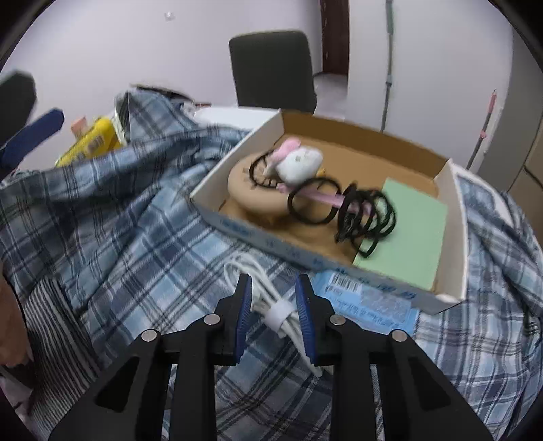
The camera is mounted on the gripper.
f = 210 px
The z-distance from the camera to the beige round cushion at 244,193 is 174 millimetres.
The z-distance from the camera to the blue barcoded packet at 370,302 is 124 millimetres.
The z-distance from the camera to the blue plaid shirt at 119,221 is 193 millimetres.
